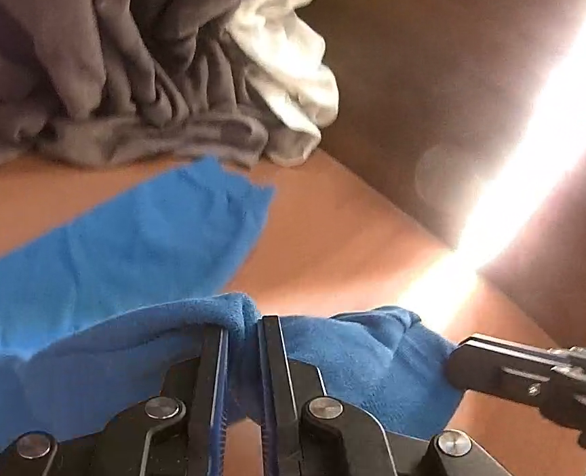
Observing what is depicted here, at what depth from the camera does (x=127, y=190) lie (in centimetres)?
34.6

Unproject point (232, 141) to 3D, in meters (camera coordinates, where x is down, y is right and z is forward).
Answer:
(-0.101, -0.062, 0.430)

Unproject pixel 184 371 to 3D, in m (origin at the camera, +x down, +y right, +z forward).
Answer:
(0.033, -0.026, 0.098)

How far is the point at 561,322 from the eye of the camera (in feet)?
1.297

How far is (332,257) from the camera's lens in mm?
391

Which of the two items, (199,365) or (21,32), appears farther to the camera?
(21,32)

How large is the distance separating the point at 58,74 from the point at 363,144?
33.4cm

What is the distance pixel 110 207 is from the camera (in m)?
0.328

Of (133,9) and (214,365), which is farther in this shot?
(133,9)

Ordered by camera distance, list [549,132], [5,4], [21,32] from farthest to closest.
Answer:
[549,132]
[21,32]
[5,4]

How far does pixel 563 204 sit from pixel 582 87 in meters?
0.116

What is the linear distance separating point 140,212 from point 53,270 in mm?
93

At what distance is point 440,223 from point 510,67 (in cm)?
19.1

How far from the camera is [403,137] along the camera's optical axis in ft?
1.447

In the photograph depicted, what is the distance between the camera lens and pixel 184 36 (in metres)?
0.336

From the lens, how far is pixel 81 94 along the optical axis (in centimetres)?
31.2

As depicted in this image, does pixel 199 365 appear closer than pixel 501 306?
Yes

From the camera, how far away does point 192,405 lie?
3.25 inches

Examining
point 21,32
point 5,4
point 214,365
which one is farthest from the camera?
point 21,32

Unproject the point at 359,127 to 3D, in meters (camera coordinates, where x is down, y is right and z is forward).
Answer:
(-0.125, 0.079, 0.470)

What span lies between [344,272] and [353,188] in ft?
0.439

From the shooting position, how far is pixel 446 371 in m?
0.160

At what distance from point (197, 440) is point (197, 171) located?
345 mm
